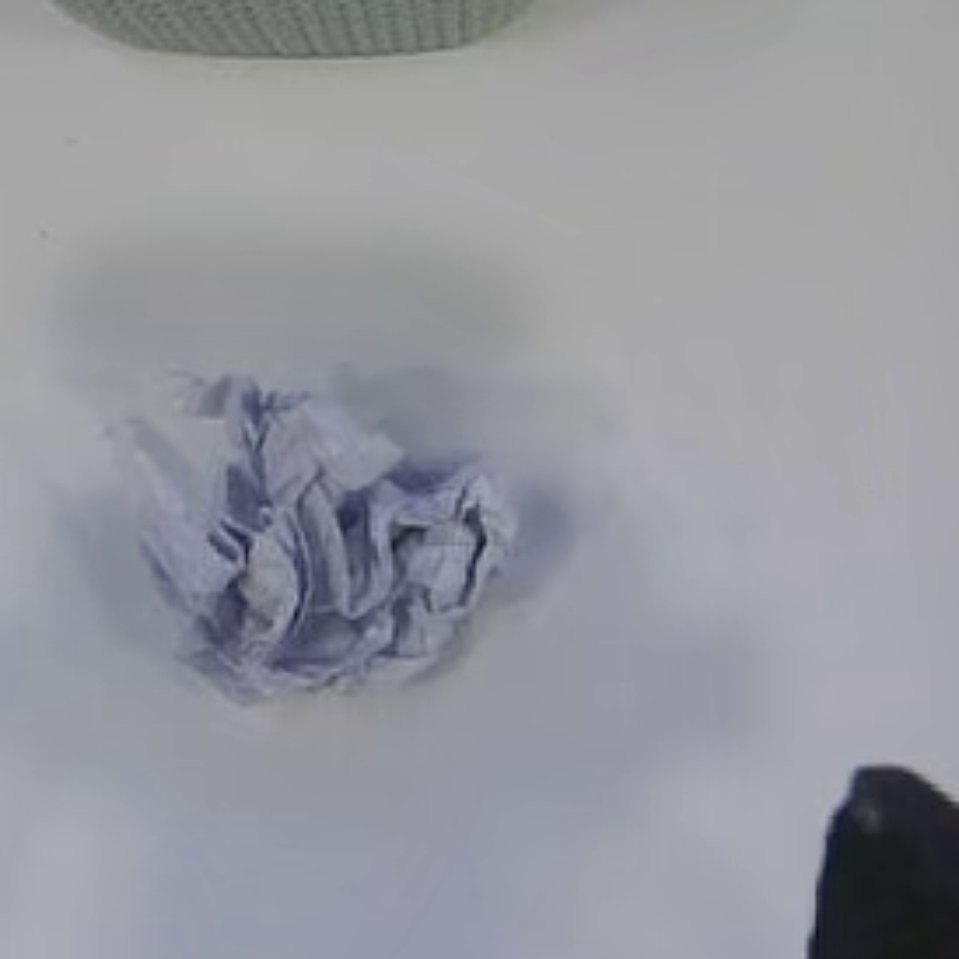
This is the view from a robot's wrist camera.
Question: If you covered the half of the photo that doesn't show the part of the crumpled waste paper at (x=316, y=540), which half would stay visible, right or left?
(a) right
(b) left
Answer: b

Question: If you had to point to where the crumpled waste paper at (x=316, y=540) is, would you point left or right of centre?
(a) right
(b) left
Answer: b

